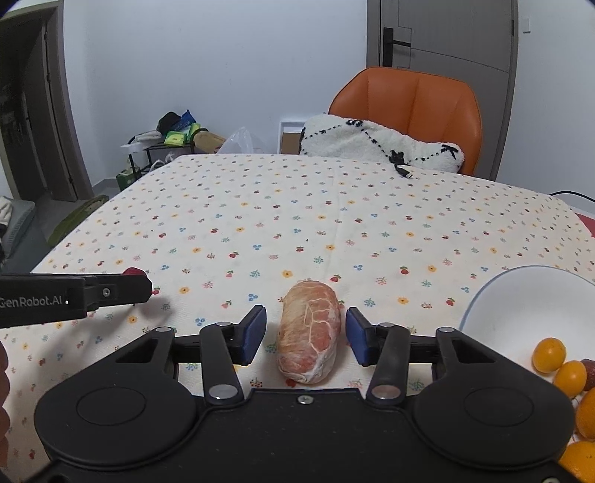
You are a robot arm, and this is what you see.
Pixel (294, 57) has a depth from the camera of 132.6 centimetres.
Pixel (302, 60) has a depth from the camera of 132.8 centimetres.
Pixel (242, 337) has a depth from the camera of 9.7 centimetres.
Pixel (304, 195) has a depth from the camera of 31.8 centimetres.
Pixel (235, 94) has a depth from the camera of 151.9 centimetres.
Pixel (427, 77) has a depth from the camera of 69.5 centimetres.
